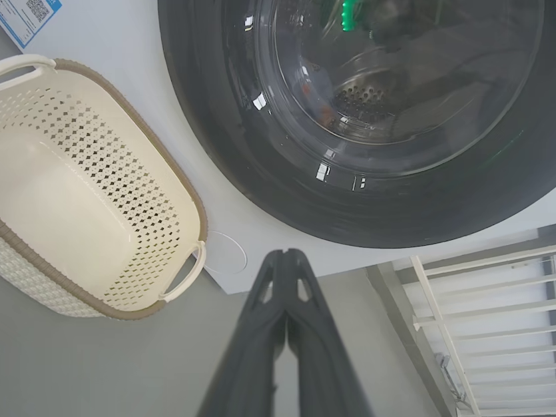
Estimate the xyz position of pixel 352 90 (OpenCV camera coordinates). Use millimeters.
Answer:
(92, -144, 388)

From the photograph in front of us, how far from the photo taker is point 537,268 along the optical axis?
1314 mm

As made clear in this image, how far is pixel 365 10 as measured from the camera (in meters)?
0.34

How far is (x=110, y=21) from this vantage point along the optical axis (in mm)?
377

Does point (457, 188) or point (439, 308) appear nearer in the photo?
point (457, 188)

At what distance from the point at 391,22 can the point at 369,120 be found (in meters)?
0.11

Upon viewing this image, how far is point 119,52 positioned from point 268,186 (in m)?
0.25

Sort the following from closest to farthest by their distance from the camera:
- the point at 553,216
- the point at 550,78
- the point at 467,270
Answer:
the point at 550,78
the point at 553,216
the point at 467,270

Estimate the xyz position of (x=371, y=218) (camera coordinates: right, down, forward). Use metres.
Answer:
(0.119, 0.013, 0.405)

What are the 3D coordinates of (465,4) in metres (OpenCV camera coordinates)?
(0.187, -0.203, 0.302)

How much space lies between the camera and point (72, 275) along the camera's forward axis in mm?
443

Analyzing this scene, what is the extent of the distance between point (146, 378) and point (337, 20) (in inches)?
21.53

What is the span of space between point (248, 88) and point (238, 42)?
4.8 cm

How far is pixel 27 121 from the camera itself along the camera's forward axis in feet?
1.38

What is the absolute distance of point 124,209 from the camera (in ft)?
1.70

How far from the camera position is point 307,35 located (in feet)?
1.20

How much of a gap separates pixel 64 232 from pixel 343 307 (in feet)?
3.21

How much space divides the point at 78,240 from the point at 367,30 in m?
0.47

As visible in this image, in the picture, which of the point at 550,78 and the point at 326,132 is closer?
the point at 550,78

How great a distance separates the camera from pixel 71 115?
432 mm

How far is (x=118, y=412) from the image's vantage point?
1.438 feet

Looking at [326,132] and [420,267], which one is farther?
[420,267]

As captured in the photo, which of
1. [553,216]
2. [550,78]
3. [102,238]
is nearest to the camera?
[550,78]
